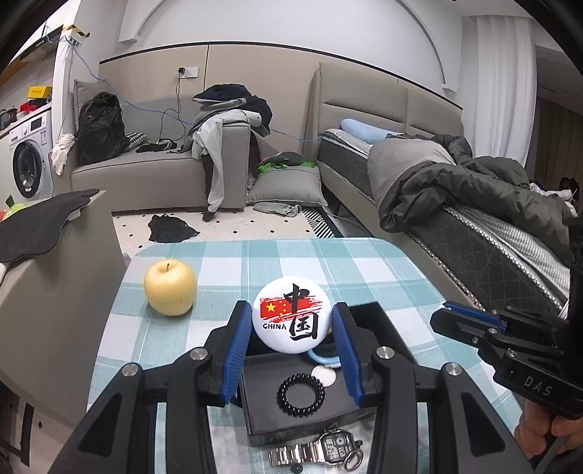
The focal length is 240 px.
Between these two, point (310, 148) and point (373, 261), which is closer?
point (373, 261)

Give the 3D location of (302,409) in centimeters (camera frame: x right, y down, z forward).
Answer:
(1.2, 18.0, 19.9)

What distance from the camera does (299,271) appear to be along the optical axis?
0.41 metres

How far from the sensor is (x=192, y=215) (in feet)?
4.20

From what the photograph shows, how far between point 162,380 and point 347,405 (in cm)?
23.0

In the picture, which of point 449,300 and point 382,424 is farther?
point 449,300

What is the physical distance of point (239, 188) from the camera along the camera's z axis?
130.4cm

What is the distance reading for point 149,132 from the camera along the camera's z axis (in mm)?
1396

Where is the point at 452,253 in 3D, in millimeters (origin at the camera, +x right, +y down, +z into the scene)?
(525, 46, 639)

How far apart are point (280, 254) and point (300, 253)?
1.58 inches

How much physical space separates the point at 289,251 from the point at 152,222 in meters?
1.03

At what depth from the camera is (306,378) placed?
0.23 metres

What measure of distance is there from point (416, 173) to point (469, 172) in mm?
207

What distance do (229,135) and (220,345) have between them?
121.5 cm

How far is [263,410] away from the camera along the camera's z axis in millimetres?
198

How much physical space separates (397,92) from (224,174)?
1720mm

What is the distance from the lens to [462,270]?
1.951 ft

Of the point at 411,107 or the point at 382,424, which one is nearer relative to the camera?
the point at 382,424

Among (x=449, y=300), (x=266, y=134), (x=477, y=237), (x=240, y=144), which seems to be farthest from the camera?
(x=266, y=134)

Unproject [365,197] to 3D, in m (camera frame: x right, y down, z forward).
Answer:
(0.370, -0.198, 1.132)

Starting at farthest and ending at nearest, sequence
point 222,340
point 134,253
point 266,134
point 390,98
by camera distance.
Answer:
point 390,98
point 266,134
point 134,253
point 222,340

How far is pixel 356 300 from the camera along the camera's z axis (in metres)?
0.37

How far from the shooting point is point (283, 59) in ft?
4.91
